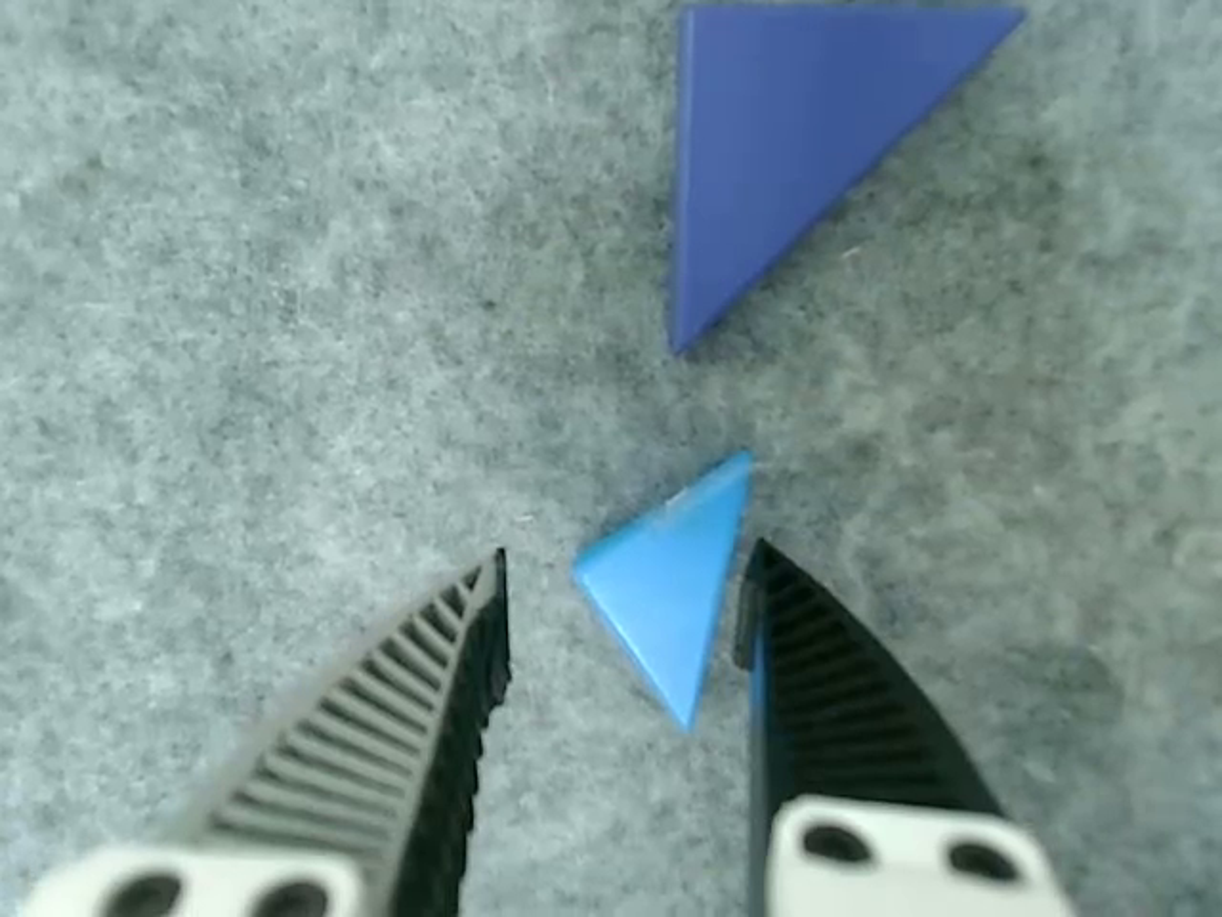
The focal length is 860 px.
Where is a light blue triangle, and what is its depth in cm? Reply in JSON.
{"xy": [669, 585], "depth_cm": 14.0}
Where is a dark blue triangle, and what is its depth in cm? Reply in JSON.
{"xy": [785, 134], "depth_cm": 12.4}
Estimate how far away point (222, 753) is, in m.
0.15
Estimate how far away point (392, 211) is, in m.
0.14
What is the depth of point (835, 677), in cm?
10.4
